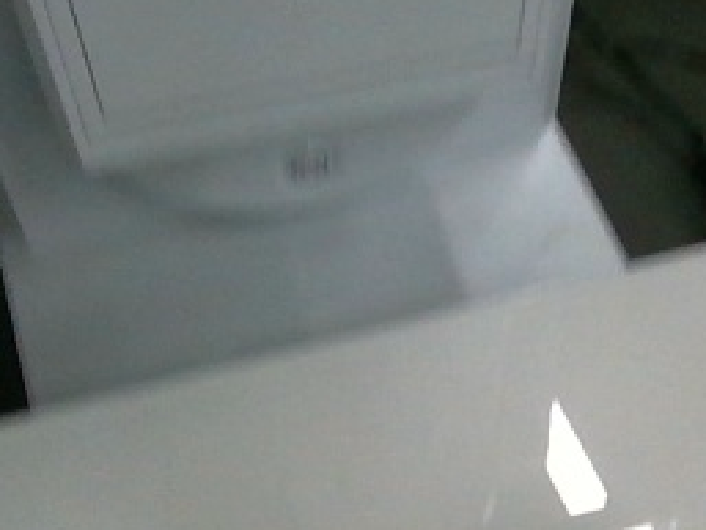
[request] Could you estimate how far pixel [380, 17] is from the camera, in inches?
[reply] Pixel [380, 17] sits about 11.4 inches away.
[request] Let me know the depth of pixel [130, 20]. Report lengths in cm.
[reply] It's roughly 26.7 centimeters from the lens.
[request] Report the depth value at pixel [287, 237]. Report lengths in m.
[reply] 0.345 meters from the camera.
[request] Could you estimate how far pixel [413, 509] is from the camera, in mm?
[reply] It's 267 millimeters away.
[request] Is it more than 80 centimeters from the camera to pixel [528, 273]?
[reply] no
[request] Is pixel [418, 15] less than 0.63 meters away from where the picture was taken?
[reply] yes
